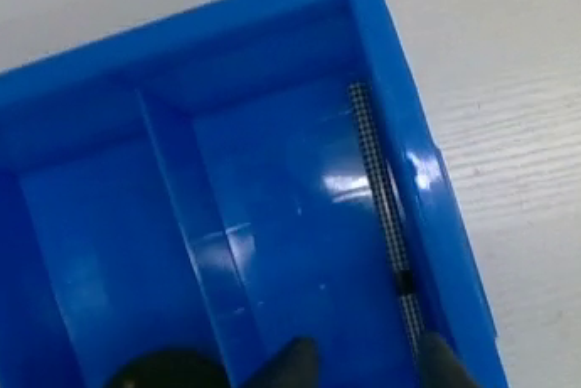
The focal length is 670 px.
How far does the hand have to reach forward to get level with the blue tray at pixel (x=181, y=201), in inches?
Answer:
Roughly 3.7 in
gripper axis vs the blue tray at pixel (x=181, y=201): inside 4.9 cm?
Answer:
Nope
